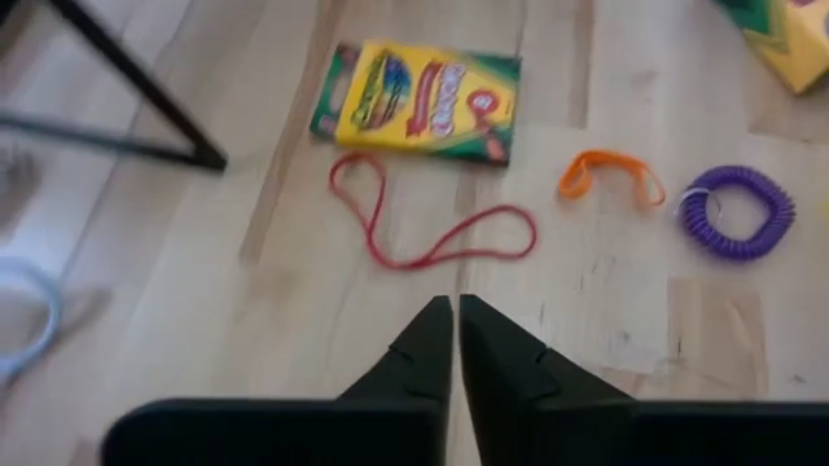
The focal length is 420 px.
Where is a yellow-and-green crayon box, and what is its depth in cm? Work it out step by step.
Pixel: (430, 96)
Opposite edges: (322, 87), (514, 112)
Apparent span = √((514 - 322)² + (112 - 87)²) = 194 px
Real span ≈ 11.4 cm
Depth = focal length · real span / apparent span = 420 · 11.4 / 194 = 24.7 cm
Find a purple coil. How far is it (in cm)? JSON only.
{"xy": [735, 250], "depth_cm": 20.4}
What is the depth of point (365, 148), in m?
0.243
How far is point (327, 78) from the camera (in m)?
0.255
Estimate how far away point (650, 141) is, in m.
0.234
